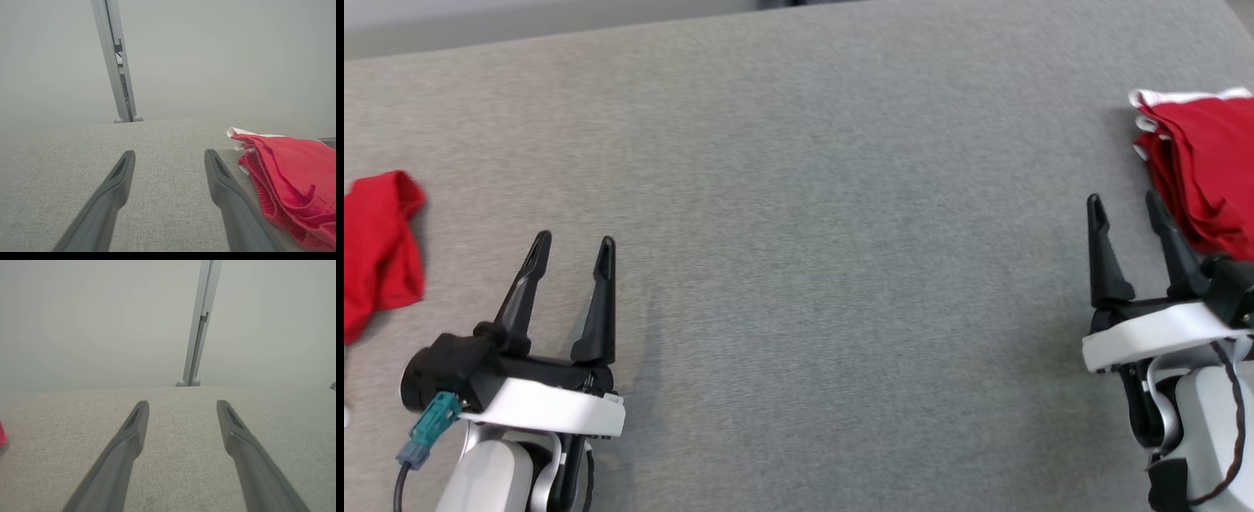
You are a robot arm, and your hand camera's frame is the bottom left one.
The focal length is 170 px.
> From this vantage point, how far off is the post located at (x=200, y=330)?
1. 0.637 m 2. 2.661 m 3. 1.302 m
1. 0.637 m
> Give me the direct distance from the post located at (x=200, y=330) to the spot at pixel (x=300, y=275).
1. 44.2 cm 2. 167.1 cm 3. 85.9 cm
1. 44.2 cm
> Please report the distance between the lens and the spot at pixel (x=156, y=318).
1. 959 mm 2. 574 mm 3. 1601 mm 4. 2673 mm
2. 574 mm
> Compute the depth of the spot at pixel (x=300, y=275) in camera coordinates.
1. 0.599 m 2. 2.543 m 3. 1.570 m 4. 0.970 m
1. 0.599 m
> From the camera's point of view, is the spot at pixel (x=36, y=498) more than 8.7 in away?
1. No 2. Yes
1. No
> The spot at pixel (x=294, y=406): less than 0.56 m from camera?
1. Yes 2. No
1. Yes
